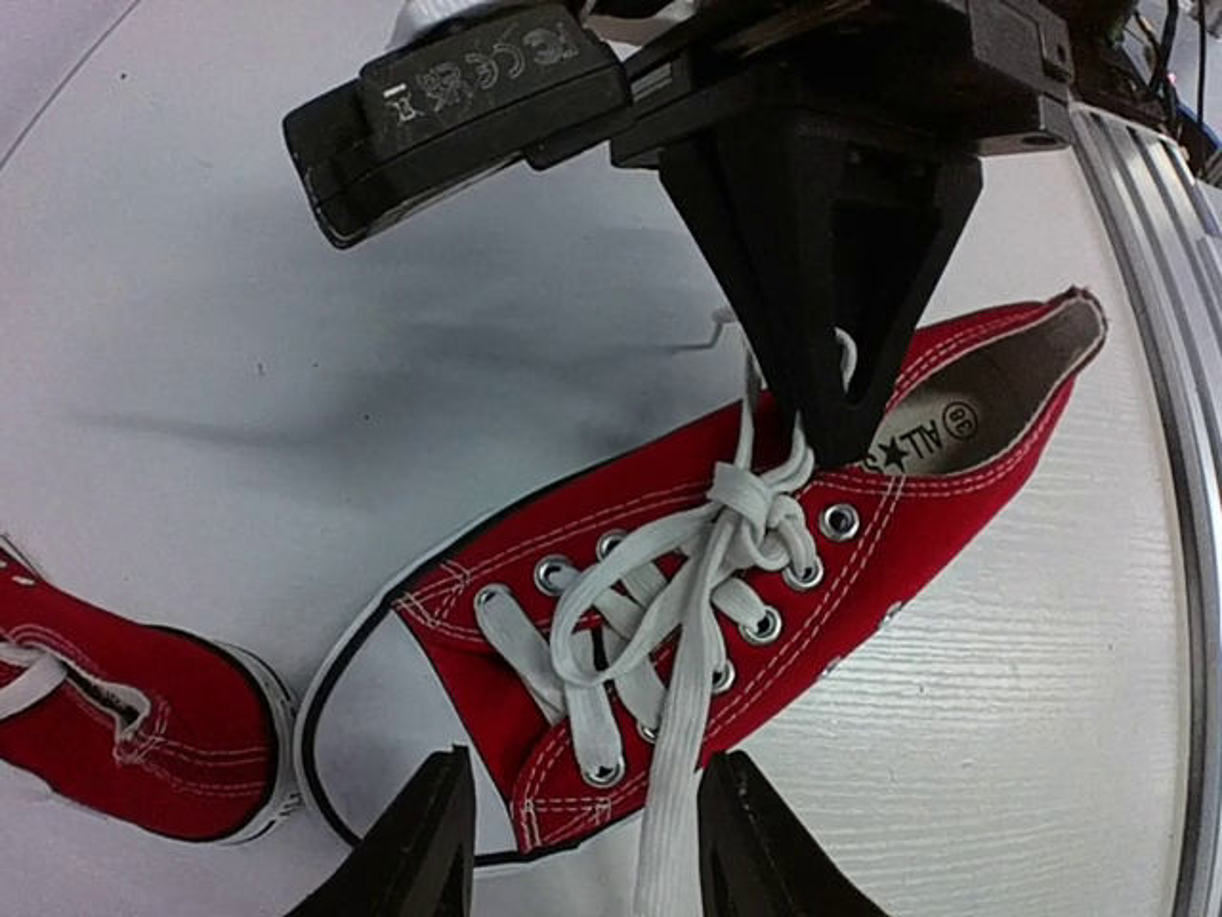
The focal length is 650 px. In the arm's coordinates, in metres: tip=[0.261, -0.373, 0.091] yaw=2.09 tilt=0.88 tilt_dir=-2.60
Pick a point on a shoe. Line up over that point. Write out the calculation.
Shoe: pixel (159, 726)
Going straight down, the gripper lands at: (602, 764)
Gap right in the image ≈ -0.094 m
Gap up in the image ≈ -0.001 m
Image right, in the arm's axes = (cos(yaw), sin(yaw)) = (cos(2.09), sin(2.09)) = (-0.496, 0.868)
Image up, in the arm's axes = (-sin(yaw), cos(yaw)) = (-0.868, -0.496)
Move = gap right · image right + gap up · image up = -0.094 · (-0.496, 0.868) + (-0.001) · (-0.868, -0.496) = (0.047, -0.081) m
New position = tip + move = (0.261, -0.373) + (0.047, -0.081) = (0.308, -0.454) m
Distance to move = √(0.047² + (-0.081)²) = 0.094 m
Lined up before the move (within 0.02 m)? 0.094 ≥ 0.02, so no
